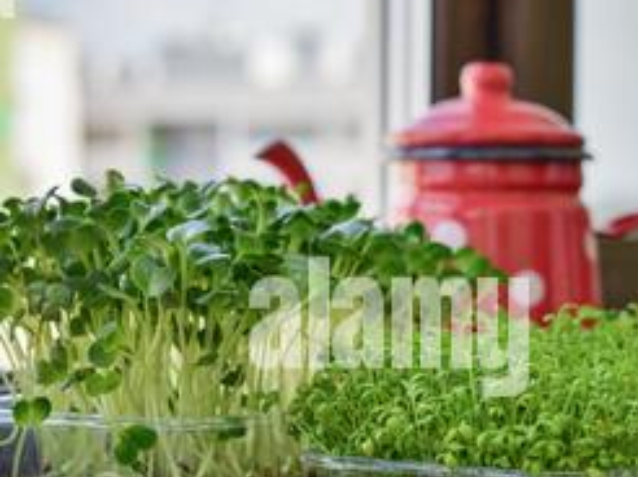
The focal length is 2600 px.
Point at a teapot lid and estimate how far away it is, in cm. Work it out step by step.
Location: (488, 117)
Edges: (395, 133), (582, 136)
Size in the image = sqrt((582 - 395)^2 + (136 - 133)^2) = 187 px
Real size: about 9.2 cm
Distance from the camera = focal length * real size / size in the image = 2600 * 9.2 / 187 = 127.9 cm
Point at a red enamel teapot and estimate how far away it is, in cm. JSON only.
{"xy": [514, 193], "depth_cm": 126.0}
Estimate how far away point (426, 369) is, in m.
1.022
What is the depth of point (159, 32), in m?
1.509
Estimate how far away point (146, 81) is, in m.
1.501
